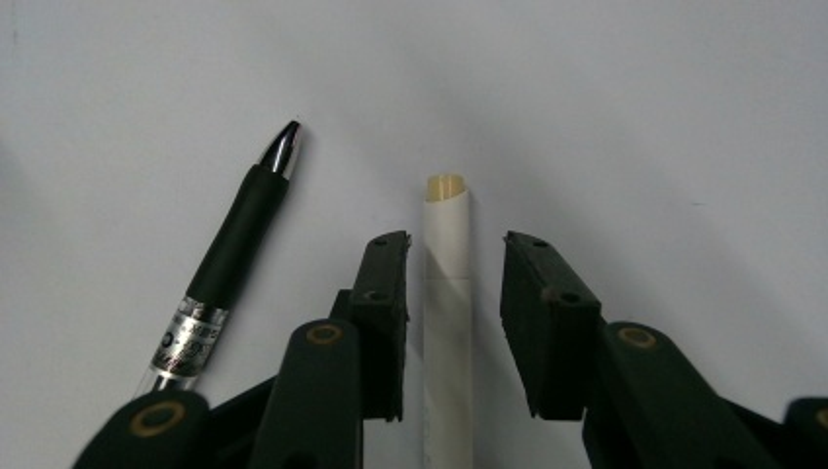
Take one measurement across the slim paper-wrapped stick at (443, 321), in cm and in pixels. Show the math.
Real size ≈ 1.1 cm
Edges: (422, 321), (471, 321)
Apparent size = 471 − 422 = 49 px
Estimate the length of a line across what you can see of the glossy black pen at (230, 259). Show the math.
Real size ≈ 1.1 cm
Edges: (209, 249), (249, 269)
Apparent size = √((249 − 209)² + (269 − 249)²) = 45 px
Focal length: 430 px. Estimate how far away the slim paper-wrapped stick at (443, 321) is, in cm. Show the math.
Depth = focal length × real size ÷ apparent size = 430 × 1.1 ÷ 49 = 9.7 cm
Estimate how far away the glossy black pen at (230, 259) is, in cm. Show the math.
Depth = focal length × real size ÷ apparent size = 430 × 1.1 ÷ 45 = 10.5 cm
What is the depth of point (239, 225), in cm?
11.2
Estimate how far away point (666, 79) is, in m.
0.14
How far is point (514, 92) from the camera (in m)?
0.13
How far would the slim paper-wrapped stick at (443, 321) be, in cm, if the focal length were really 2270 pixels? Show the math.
Depth = focal length × real size ÷ apparent size = 2270 × 1.1 ÷ 49 = 51.0 cm
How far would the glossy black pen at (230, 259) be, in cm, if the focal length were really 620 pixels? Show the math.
Depth = focal length × real size ÷ apparent size = 620 × 1.1 ÷ 45 = 15.2 cm
